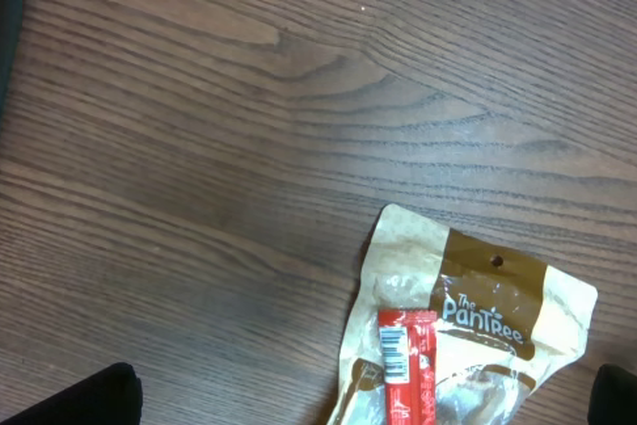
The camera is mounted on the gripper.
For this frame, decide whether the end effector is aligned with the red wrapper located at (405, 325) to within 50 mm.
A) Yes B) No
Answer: B
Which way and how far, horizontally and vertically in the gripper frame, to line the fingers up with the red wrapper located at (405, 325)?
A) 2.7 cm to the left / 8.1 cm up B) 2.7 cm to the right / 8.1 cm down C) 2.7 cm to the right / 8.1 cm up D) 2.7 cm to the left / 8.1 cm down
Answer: B
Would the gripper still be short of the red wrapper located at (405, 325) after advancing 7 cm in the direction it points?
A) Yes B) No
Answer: A
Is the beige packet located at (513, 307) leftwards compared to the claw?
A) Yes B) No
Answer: B
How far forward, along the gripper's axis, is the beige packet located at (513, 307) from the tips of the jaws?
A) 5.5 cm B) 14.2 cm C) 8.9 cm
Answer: B
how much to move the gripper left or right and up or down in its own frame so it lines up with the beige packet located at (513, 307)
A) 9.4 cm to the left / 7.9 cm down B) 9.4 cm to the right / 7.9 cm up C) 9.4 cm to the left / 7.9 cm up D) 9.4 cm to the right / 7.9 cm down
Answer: D
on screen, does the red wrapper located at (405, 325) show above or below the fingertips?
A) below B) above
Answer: B
